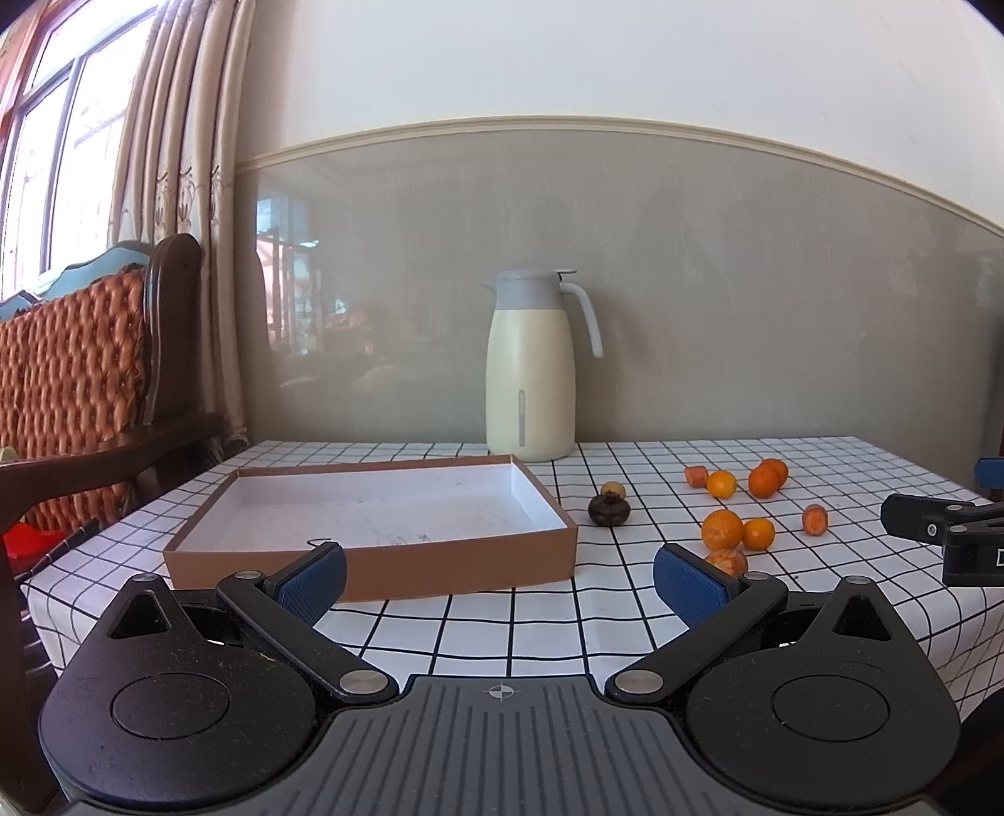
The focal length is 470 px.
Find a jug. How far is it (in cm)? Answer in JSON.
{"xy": [532, 371], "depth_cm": 65.2}
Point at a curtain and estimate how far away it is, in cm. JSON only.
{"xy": [189, 189], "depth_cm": 67.9}
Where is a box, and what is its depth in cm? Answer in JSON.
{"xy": [371, 528], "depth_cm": 45.8}
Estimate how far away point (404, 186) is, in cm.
73.8
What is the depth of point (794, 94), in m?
0.654
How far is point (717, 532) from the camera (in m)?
0.385
